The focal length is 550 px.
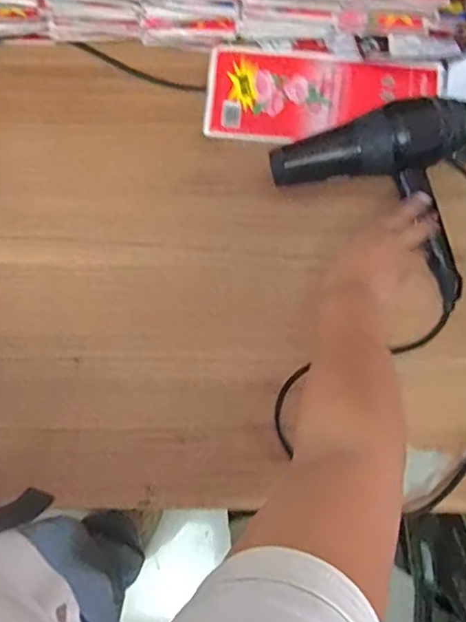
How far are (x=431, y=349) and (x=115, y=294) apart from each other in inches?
15.24

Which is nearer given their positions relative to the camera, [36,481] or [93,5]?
[36,481]

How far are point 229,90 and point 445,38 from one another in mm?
289

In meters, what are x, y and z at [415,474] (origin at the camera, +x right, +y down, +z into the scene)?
(0.209, 0.187, 0.638)

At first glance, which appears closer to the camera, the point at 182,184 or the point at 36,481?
the point at 36,481

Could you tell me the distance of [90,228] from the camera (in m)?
0.685

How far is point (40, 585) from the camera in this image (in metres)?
0.442

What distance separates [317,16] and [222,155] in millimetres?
213

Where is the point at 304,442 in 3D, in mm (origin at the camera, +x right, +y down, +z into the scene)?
(49, 89, 378)

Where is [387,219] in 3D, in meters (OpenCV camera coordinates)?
(0.162, -0.096, 0.576)

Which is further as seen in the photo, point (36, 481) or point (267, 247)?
point (267, 247)

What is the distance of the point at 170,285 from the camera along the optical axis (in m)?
0.669

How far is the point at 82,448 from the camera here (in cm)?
63.2

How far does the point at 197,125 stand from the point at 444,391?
0.458 m

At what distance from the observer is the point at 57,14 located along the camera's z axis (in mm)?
693

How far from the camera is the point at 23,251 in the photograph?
687mm

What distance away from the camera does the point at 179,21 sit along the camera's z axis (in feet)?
2.306

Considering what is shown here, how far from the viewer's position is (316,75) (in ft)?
2.345

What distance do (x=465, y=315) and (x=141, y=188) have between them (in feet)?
1.399

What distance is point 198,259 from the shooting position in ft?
2.224

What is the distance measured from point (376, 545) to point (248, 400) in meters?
0.323
